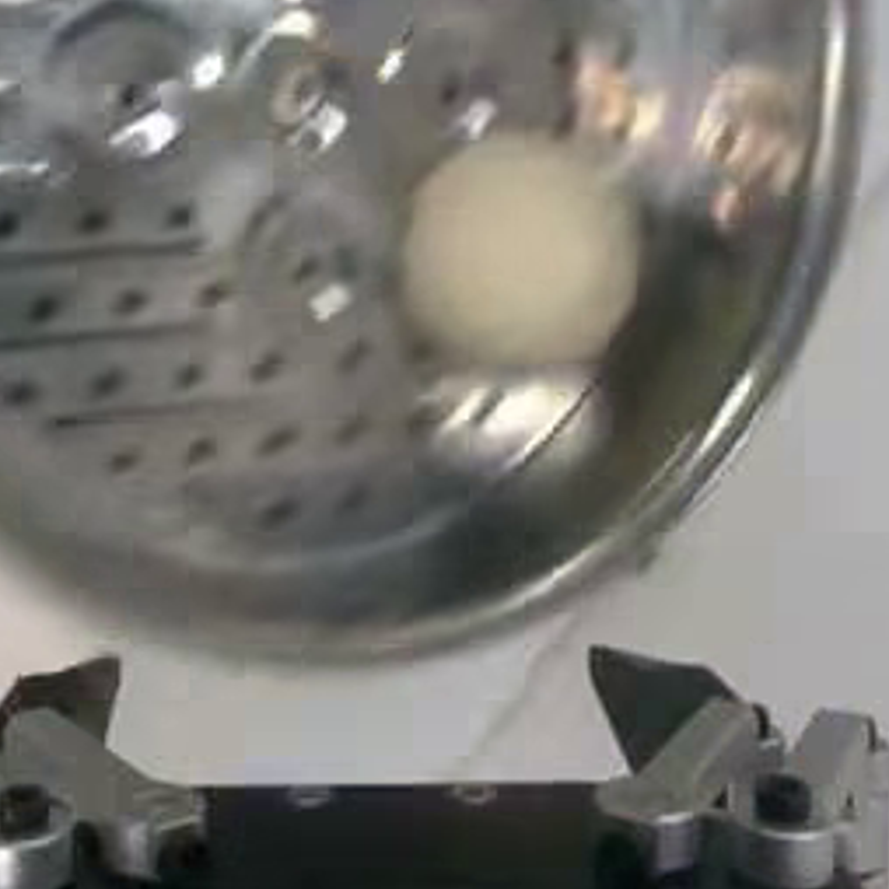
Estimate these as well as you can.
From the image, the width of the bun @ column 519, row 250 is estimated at 2.7 in.
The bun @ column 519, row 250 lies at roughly 13.3 in from the camera.
